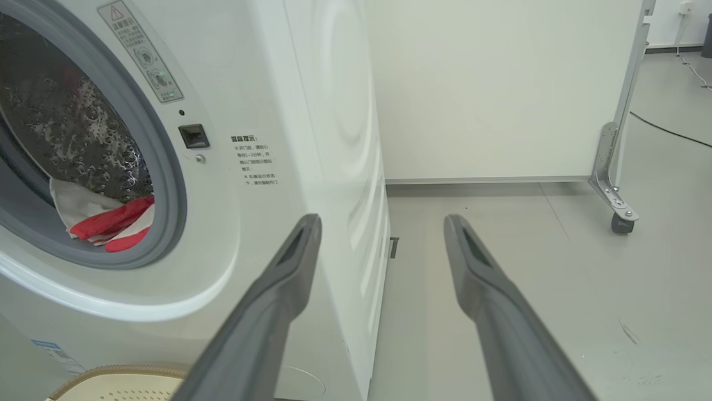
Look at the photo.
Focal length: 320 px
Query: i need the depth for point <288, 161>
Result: 26.5 cm
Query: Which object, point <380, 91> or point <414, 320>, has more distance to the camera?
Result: point <380, 91>
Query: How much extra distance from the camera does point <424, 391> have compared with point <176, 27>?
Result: 28.5 cm
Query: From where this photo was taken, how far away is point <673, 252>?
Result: 67.6 cm
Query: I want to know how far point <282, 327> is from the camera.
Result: 7.5 cm
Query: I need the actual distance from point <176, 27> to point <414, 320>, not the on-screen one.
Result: 60.6 cm
